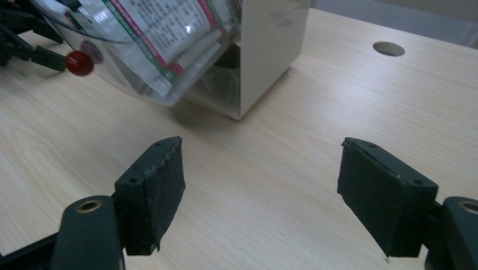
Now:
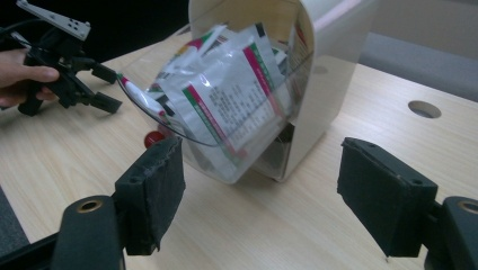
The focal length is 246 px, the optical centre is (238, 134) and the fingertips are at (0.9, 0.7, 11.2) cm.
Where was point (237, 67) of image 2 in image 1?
out of view
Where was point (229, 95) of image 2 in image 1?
out of view
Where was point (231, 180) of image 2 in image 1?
[168, 101]
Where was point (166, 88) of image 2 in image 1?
out of view
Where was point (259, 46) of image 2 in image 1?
out of view
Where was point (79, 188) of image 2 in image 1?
[22, 145]
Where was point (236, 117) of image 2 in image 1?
[161, 21]
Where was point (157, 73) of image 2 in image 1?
out of view
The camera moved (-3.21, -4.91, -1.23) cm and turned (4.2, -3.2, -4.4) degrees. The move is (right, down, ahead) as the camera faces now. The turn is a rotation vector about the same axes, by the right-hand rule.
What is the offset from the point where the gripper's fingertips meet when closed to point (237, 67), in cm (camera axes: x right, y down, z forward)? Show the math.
Match in image 1: out of view, so can't triangulate
Depth by eye: about 16.5 cm
Right of the camera = (x - centre x) * depth / focal length = (237 - 238) * 16.5 / 246 = -0.1 cm
Down from the camera = (y - centre y) * depth / focal length = (67 - 134) * 16.5 / 246 = -4.5 cm
Offset = (right, down, depth) - fingertips = (-0.1, -4.5, 16.5) - (0.9, 0.7, 11.2) = (-1.0, -5.2, 5.3) cm
Is that point where the fingertips would close? no
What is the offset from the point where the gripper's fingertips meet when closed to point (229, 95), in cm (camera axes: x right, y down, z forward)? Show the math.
Match in image 1: out of view, so can't triangulate
Depth by eye: about 16.4 cm
Right of the camera = (x - centre x) * depth / focal length = (229 - 238) * 16.4 / 246 = -0.6 cm
Down from the camera = (y - centre y) * depth / focal length = (95 - 134) * 16.4 / 246 = -2.6 cm
Offset = (right, down, depth) - fingertips = (-0.6, -2.6, 16.4) - (0.9, 0.7, 11.2) = (-1.5, -3.3, 5.2) cm
Is that point where the fingertips would close? no
